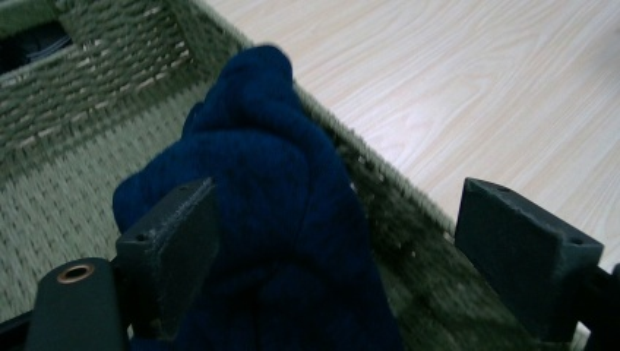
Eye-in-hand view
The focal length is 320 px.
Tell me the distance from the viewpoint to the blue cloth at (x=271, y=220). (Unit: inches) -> 5.3 in
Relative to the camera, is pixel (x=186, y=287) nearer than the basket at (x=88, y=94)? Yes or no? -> Yes
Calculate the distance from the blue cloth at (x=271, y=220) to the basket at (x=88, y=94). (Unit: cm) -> 28.5 cm
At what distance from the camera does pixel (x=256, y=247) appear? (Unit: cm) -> 13.3 cm
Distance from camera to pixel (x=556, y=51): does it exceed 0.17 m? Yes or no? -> Yes
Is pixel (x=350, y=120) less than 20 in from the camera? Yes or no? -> Yes
